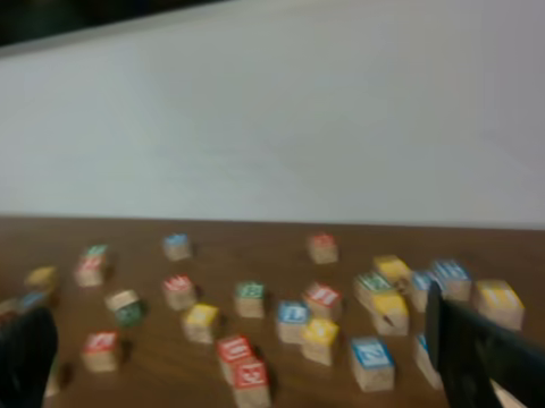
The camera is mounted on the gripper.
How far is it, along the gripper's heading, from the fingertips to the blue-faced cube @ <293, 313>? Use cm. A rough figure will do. 24 cm
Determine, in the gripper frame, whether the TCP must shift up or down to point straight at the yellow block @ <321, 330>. down
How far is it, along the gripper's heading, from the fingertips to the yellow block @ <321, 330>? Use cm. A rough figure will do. 21 cm
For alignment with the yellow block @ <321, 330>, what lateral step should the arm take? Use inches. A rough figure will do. right by 3 in
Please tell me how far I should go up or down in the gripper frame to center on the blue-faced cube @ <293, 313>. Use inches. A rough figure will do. down by 8 in
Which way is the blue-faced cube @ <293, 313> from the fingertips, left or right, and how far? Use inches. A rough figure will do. right by 2 in
